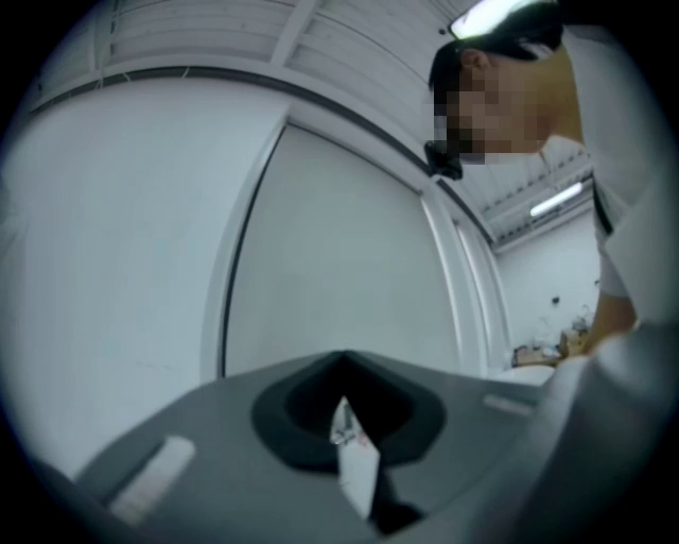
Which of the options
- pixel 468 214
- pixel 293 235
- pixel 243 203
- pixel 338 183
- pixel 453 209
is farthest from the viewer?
pixel 468 214

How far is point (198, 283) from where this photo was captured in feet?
0.94

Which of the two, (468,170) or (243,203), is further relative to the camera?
(468,170)

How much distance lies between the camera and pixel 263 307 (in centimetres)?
48.1

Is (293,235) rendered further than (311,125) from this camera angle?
No

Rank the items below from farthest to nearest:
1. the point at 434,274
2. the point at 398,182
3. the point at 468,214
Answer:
1. the point at 468,214
2. the point at 398,182
3. the point at 434,274

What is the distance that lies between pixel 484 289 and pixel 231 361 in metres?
2.50

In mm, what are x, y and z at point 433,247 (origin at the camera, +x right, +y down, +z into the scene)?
(828, -220, 1285)

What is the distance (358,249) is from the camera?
78.2 cm

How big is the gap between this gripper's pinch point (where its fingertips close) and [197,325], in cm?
34.5

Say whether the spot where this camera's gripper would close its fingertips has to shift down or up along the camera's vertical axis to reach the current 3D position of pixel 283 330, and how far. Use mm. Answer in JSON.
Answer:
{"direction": "down", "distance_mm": 139}

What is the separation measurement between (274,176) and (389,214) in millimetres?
785

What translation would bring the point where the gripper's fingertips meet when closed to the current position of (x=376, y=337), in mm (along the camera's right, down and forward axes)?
(151, 231, 545)

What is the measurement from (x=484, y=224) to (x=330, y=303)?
10.842ft

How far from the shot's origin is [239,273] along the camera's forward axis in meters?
0.48

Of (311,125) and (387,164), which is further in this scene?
(387,164)

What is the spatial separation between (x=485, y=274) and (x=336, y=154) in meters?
2.21

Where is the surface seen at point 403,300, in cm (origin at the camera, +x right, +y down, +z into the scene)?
(35.0, 15.4, 83.1)

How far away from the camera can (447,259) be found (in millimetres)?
1265

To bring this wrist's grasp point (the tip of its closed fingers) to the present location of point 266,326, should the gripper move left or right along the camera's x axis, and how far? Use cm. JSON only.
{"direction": "left", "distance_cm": 23.8}

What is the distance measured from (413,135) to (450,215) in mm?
1234

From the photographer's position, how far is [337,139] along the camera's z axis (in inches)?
42.87

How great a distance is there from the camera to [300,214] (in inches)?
26.86

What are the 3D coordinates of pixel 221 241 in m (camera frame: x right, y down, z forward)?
(-0.296, -0.076, 0.344)

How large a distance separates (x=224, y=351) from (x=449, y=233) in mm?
1728

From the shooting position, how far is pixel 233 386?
2.41 inches

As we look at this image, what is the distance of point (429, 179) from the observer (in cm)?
148.4
